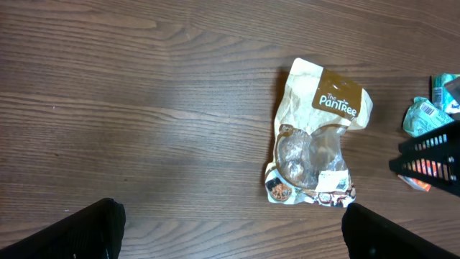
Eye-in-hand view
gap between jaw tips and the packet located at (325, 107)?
10.8 in
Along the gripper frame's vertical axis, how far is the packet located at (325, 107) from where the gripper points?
down: 1.7 in
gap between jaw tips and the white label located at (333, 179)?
11.6 in
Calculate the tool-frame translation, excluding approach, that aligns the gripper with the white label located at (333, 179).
right: 6.0 in, down: 5.7 in
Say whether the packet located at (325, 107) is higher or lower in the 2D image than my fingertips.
higher
